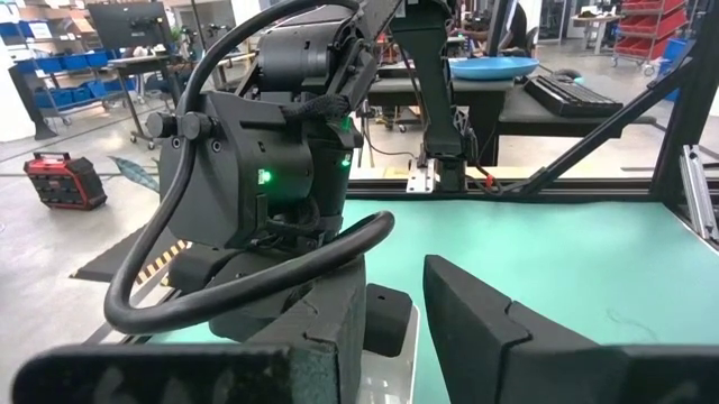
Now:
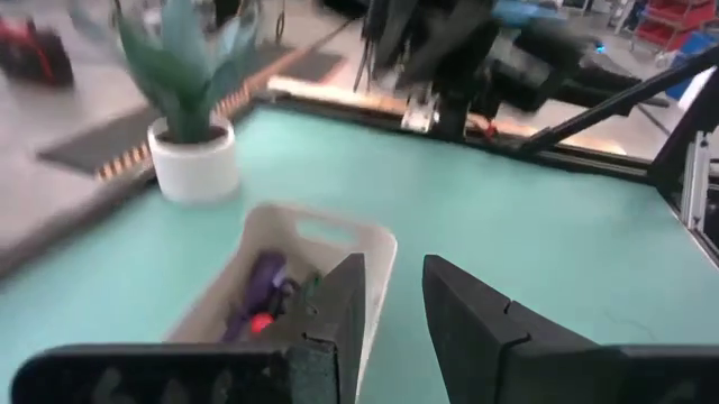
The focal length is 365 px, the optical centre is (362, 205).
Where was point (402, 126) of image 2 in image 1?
[407, 191]
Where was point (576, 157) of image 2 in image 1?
[577, 189]
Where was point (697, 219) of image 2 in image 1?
[709, 227]
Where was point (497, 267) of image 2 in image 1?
hidden
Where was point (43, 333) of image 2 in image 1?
out of view
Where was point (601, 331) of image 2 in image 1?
hidden
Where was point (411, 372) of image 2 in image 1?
out of view
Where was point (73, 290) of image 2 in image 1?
hidden
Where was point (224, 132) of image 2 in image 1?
hidden
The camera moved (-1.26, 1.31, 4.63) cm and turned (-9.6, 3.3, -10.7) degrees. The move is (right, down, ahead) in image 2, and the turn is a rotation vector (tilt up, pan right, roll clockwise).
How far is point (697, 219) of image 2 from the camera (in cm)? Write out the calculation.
Same point in image 1: (709, 227)
Lens distortion: small
Without the rotation = (709, 227) rotated by (9.6, -3.3, 10.7) degrees = (664, 225)
Disparity in x = 664 − 697 = -33 px
Pixels from centre = 664 − 362 = 302 px
Depth = (focal length × move right − pixels from centre × move ahead) ÷ disparity = (365 × (-1.26) − 302 × 4.63) ÷ (-33) = (-459.9 − 1398.26) ÷ (-33) = -1858.16 ÷ (-33) = 56.3 cm
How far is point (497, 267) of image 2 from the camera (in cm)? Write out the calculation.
Same point in image 1: hidden, so can't triangulate
Estimated depth ≈ 46.9 cm
